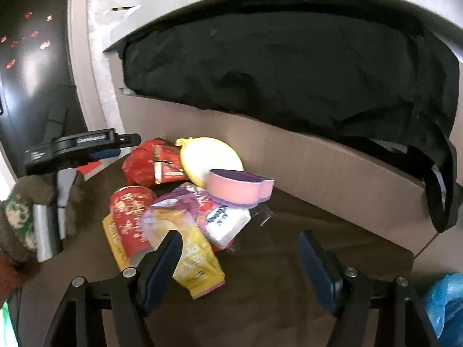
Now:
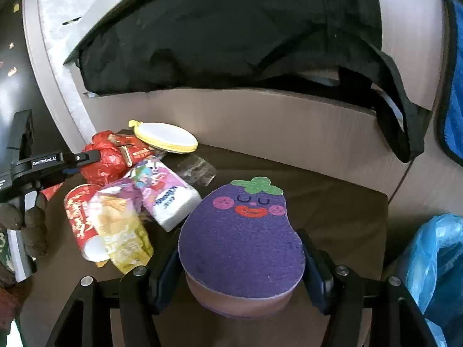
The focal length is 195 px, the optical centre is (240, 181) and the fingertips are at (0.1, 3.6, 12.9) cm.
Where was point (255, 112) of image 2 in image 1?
[320, 161]
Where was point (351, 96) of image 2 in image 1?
[408, 166]
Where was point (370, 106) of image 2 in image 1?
[421, 178]
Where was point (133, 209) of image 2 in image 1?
[192, 221]
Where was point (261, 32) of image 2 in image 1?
[353, 92]
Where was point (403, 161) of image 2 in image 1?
[438, 231]
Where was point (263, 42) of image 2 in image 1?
[352, 102]
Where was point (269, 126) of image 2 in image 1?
[330, 178]
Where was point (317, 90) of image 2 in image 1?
[382, 156]
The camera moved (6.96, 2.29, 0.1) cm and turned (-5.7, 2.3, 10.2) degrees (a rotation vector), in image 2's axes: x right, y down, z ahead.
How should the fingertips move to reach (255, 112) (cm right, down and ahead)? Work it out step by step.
Match in image 1: (320, 161)
Lens distortion: too large to triangulate
Depth by eye: about 24.0 cm
Right of the camera: about 1.9 cm
Down from the camera: about -8.9 cm
Offset = (right, down, depth) - fingertips = (1.9, -8.9, 24.0) - (0.1, 3.6, 12.9) = (1.8, -12.5, 11.1) cm
Is that point where the fingertips would close? no
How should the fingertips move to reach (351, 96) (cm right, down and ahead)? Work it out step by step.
Match in image 1: (408, 166)
Lens distortion: too large to triangulate
Depth by eye: about 16.7 cm
Right of the camera: about 11.7 cm
Down from the camera: about -8.9 cm
Offset = (right, down, depth) - fingertips = (11.7, -8.9, 16.7) - (0.1, 3.6, 12.9) = (11.6, -12.5, 3.8) cm
Is that point where the fingertips would close? no
